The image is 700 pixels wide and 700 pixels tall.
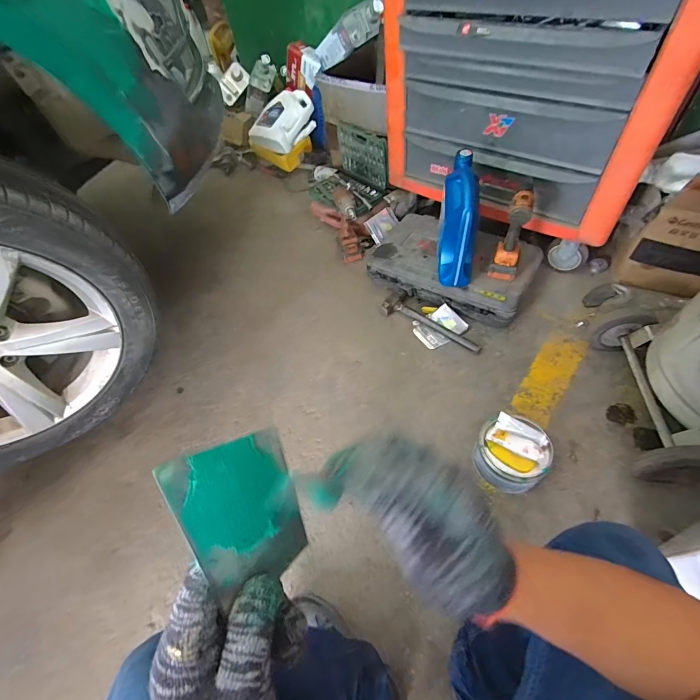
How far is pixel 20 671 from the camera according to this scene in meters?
0.71

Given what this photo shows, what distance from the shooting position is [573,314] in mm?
1089

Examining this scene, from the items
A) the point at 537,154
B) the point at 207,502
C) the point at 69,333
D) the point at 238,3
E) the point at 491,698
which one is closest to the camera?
the point at 207,502

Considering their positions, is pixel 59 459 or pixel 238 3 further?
pixel 238 3

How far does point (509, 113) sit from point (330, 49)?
77.9cm

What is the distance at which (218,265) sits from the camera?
1.40 m

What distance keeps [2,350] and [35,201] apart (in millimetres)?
293

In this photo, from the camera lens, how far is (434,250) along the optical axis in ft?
3.89

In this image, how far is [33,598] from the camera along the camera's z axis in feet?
2.60

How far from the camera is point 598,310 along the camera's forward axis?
3.612 feet

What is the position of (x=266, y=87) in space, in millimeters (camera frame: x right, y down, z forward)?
(-379, -1197, 1635)

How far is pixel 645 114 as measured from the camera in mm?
751

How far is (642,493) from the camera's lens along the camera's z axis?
776 mm

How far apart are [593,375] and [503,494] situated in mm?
424

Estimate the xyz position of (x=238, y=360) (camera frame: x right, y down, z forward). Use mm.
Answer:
(-350, 34, 1125)

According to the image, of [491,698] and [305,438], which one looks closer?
[491,698]

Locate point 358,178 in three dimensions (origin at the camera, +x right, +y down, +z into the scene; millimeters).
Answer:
(33, -703, 1469)

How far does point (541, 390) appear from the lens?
0.96 metres

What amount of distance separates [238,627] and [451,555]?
0.13m

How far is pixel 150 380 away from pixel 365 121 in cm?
113.6

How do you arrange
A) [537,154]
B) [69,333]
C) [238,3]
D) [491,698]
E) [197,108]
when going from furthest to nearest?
[238,3], [537,154], [197,108], [69,333], [491,698]

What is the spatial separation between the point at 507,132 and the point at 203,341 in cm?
109.1
